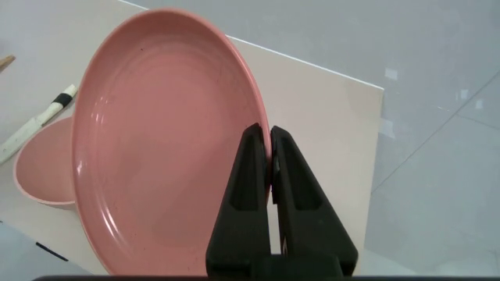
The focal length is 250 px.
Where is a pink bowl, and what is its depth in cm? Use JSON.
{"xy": [42, 165], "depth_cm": 34.6}
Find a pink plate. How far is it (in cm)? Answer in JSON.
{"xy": [169, 101], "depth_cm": 16.6}
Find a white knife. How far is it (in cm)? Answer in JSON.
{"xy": [39, 119], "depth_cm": 43.2}
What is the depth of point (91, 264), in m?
0.315
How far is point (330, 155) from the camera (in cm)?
45.2
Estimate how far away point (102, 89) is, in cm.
18.4
